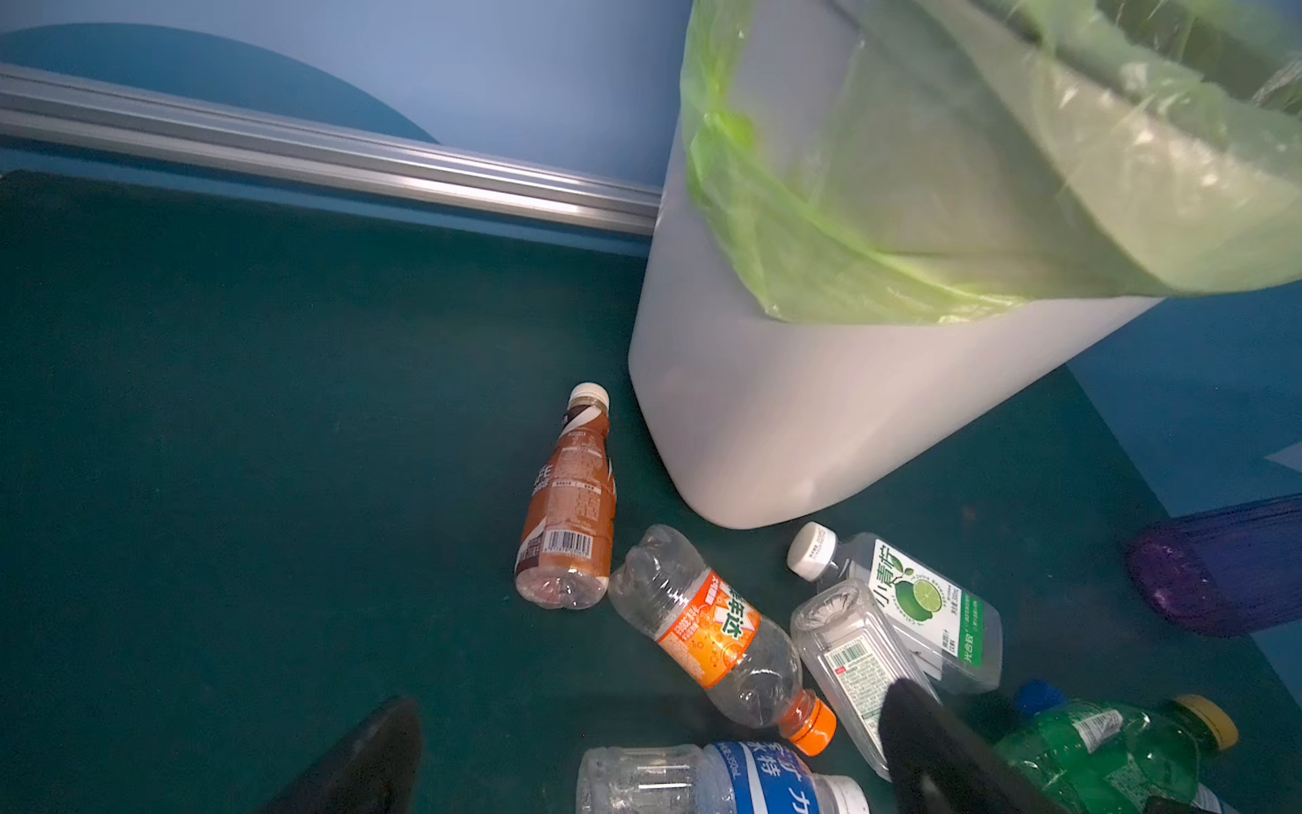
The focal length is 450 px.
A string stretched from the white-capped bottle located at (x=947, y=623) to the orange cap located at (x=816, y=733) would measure 14 cm.
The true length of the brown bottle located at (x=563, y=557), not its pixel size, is 15 cm.
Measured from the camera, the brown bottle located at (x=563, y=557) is 26 cm away.
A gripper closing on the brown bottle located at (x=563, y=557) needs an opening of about 5 cm.
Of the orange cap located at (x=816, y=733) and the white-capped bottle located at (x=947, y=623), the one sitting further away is the white-capped bottle.
